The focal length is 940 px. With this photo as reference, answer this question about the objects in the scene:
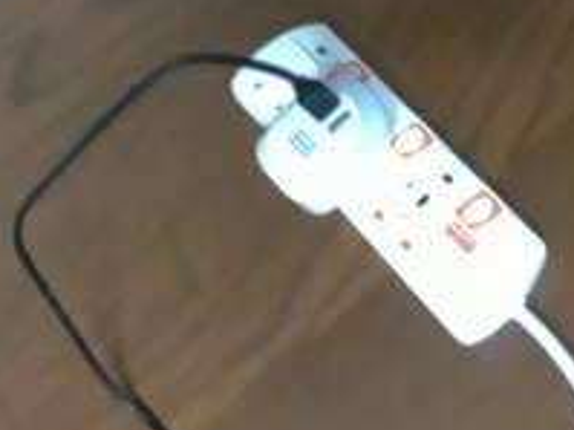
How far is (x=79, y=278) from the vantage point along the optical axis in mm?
571

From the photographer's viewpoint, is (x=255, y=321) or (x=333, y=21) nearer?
(x=255, y=321)

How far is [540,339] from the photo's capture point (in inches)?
18.22

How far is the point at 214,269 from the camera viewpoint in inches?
21.38

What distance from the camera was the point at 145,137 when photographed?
0.58 metres

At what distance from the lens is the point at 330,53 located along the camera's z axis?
52.9 centimetres

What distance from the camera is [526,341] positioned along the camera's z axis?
47.2cm

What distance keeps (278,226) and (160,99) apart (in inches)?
4.73

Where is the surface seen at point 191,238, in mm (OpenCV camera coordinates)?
(-54, 13, 554)

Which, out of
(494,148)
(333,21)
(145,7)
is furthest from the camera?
(145,7)

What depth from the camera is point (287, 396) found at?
50.7cm

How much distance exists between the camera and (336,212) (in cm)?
52.8

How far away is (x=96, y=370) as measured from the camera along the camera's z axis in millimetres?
547

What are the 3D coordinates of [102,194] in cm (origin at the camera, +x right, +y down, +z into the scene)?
(-11.2, -1.2, 58.4)

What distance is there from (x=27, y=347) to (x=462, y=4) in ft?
1.07

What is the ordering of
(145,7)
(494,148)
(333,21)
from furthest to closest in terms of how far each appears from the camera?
(145,7), (333,21), (494,148)

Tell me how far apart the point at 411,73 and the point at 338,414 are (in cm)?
19.7

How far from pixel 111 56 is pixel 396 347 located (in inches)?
10.64

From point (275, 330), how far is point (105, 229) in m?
0.13

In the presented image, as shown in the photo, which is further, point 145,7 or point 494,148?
point 145,7

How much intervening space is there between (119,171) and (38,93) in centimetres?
8.8

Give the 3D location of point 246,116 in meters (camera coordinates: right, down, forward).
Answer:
(-0.023, -0.059, 0.566)
